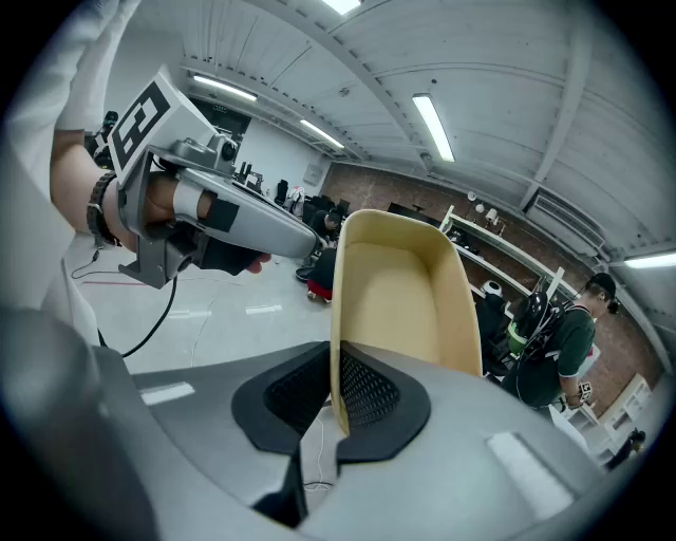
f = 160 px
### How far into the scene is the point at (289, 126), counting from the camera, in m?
I'd estimate 3.485 meters.

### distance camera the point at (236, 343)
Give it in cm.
I'd say 99.9 centimeters.

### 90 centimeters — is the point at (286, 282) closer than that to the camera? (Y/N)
N

